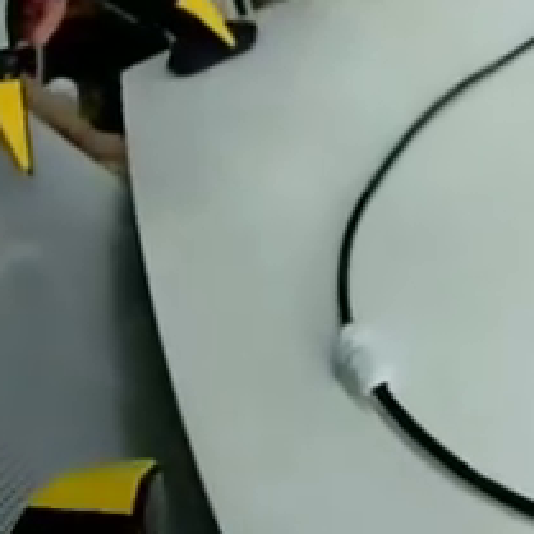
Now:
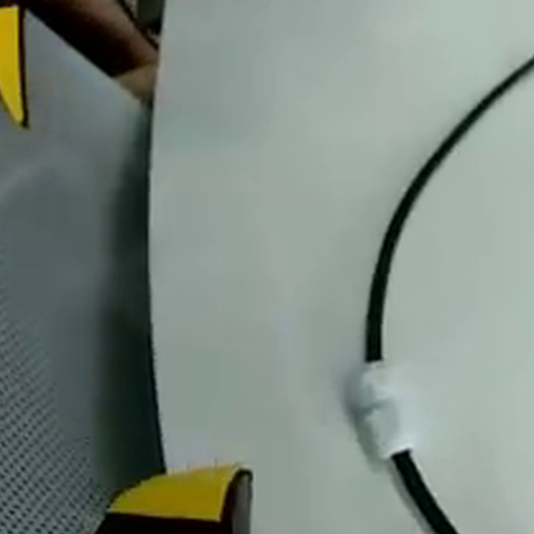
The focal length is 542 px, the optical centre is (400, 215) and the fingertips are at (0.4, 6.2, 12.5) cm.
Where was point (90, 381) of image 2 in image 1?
[112, 412]
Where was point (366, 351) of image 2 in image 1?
[340, 317]
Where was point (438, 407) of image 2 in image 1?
[403, 350]
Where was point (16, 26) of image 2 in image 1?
[20, 95]
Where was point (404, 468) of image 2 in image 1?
[385, 399]
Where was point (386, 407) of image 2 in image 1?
[361, 352]
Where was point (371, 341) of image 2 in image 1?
[343, 309]
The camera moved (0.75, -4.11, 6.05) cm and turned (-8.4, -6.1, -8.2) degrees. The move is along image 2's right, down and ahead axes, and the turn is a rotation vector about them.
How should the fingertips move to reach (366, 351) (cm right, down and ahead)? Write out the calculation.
Match in image 1: (340, 317)
Lens distortion: small
Without the rotation = (340, 317) rotated by (8.4, 6.1, 8.2) degrees = (390, 231)
Shift in y = 231 − 351 = -120 px
Pixels from centre = 231 − 215 = 16 px
Depth = (focal length × move down − pixels from centre × move ahead) / shift = (542 × (-4.11) − 16 × 6.05) / (-120) = (-2227.62 − 96.8) / (-120) = -2324.42 / (-120) = 19.4 cm
Right of the camera = (x − centre x) × depth / focal length = (366 − 400) × 19.4 / 542 = -1.2 cm
Down from the camera = (y − centre y) × depth / focal length = (351 − 215) × 19.4 / 542 = 4.9 cm
From the fingertips = (right, down, depth) − fingertips = (-1.2, 4.9, 19.4) − (0.4, 6.2, 12.5) = (-1.6, -1.3, 6.9) cm
Would closing now pinch that exact spot? no
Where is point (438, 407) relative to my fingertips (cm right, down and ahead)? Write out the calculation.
Match in image 1: (403, 350)
Lens distortion: small
Without the rotation = (403, 350) rotated by (8.4, 6.1, 8.2) degrees = (447, 272)
Shift in y = 272 − 407 = -135 px
Pixels from centre = 272 − 215 = 57 px
Depth = (focal length × move down − pixels from centre × move ahead) / shift = (542 × (-4.11) − 57 × 6.05) / (-135) = (-2227.62 − 344.85) / (-135) = -2572.47 / (-135) = 19.1 cm
Right of the camera ≈ 1.4 cm
Down from the camera ≈ 7.1 cm
From the fingertips = (right, down, depth) − fingertips = (1.4, 7.1, 19.1) − (0.4, 6.2, 12.5) = (1.0, 0.9, 6.6) cm
Would closing now pinch that exact spot? no
